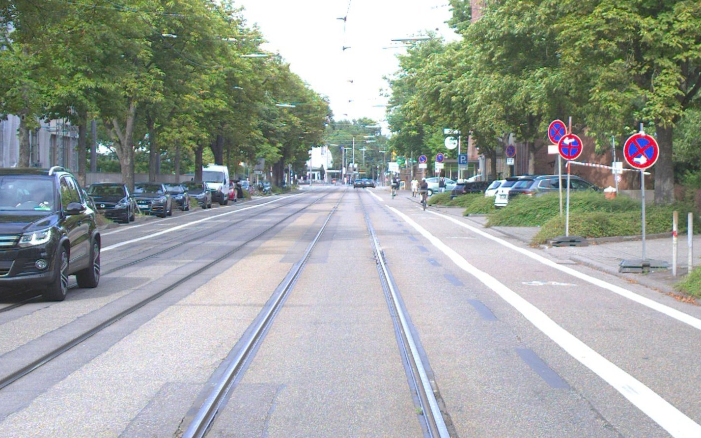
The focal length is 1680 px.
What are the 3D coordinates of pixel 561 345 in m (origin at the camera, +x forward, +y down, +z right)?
(15.68, 1.17, 1.96)

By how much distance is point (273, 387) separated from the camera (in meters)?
12.2

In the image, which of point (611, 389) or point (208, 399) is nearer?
point (208, 399)

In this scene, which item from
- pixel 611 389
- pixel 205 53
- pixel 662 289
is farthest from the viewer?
pixel 205 53

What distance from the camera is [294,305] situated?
20263mm

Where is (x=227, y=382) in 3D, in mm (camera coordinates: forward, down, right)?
(12456, 1201, -908)

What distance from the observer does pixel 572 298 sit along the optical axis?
2208cm

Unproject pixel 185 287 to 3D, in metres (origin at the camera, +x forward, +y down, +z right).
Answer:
(23.11, 0.94, -2.26)

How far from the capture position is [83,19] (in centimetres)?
4669

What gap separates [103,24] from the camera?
45.1 m

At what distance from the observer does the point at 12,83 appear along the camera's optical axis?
44250mm

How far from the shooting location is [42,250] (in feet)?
67.4

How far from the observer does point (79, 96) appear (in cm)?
5272

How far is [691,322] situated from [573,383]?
6699 mm

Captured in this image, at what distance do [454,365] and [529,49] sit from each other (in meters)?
57.3

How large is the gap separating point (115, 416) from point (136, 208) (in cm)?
4946

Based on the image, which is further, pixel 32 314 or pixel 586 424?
pixel 32 314

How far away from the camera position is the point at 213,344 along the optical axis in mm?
15160

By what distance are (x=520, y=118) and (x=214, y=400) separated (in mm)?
68245

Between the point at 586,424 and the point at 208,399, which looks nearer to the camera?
the point at 586,424

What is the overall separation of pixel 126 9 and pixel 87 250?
24.8 meters

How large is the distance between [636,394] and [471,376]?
147 centimetres

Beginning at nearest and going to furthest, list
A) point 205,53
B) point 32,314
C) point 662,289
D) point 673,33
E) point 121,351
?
point 121,351
point 32,314
point 662,289
point 673,33
point 205,53
